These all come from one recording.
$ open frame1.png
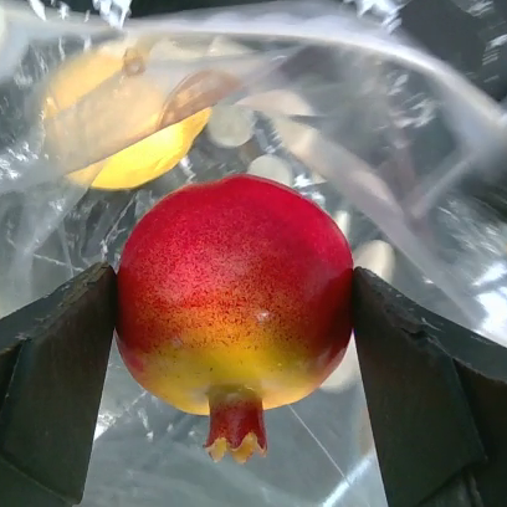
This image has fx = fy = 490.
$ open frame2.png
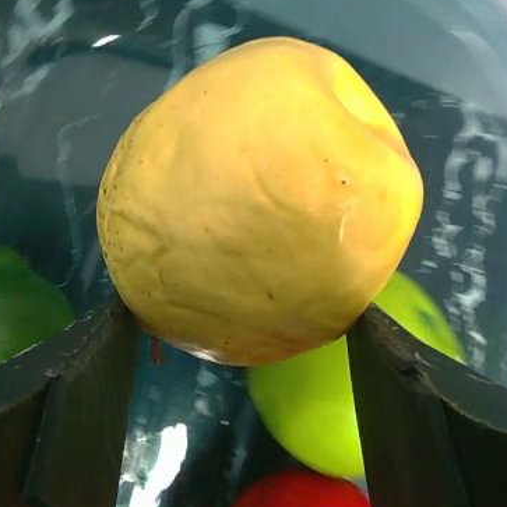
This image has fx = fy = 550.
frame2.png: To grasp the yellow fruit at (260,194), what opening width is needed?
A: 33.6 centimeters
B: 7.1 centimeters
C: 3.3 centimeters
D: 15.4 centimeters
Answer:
B
